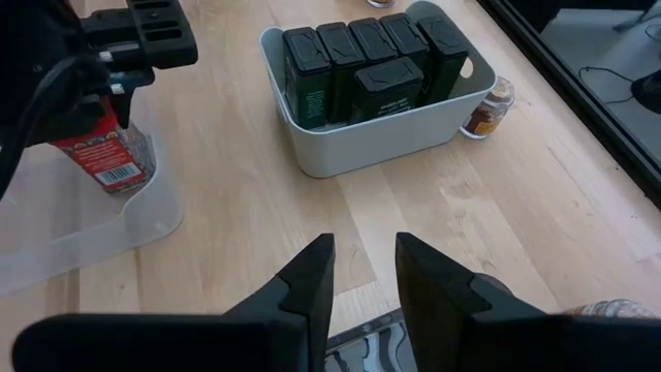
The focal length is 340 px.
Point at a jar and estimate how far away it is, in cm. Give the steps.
Location: (485, 119)
Opposite edges: (471, 137), (511, 83)
Span in the image = √((511 - 471)² + (137 - 83)²) = 67 px
Physical span ≈ 6.4 cm
Depth = focal length · physical span / span in the image = 340 · 6.4 / 67 = 32.5 cm
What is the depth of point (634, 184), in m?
0.348
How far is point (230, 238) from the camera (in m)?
0.298
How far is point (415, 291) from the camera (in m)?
0.083
